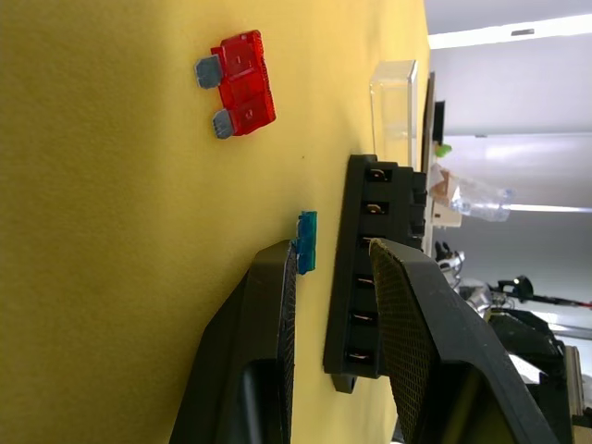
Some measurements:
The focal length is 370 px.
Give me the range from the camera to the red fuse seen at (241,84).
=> around 7.6 cm
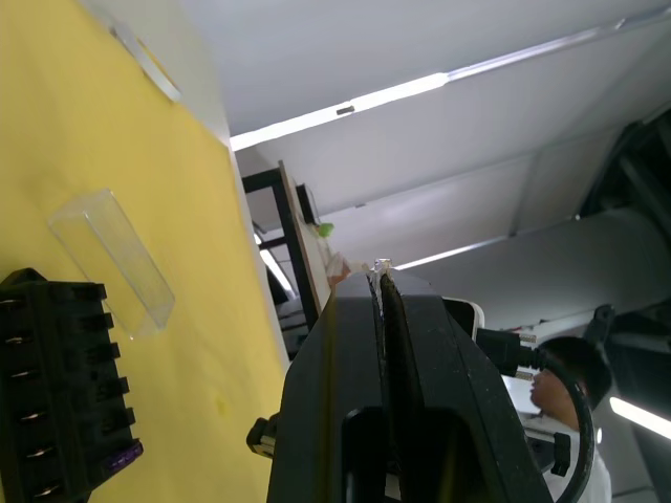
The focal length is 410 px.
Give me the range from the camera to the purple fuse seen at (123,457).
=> around 17.1 cm
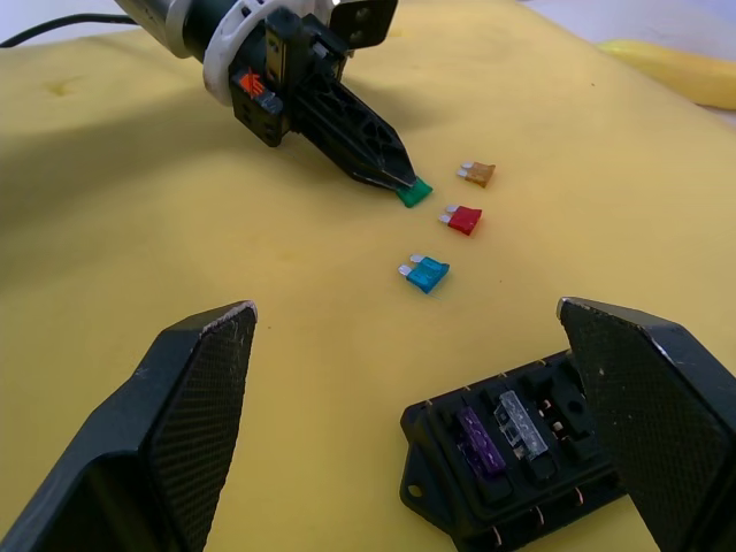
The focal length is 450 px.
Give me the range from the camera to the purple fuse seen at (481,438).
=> around 14.4 cm
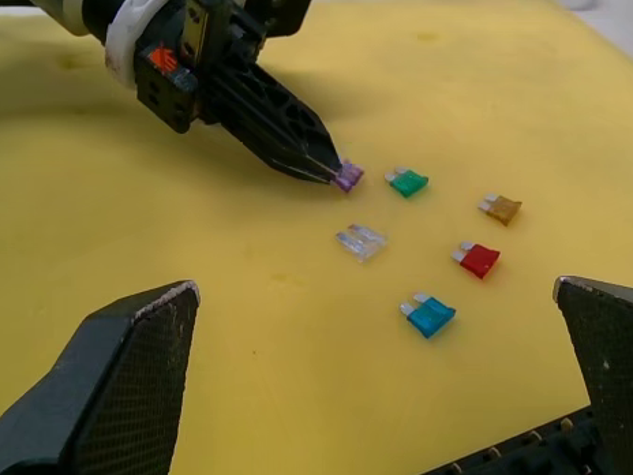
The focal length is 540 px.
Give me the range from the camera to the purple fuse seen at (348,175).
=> around 28.8 cm
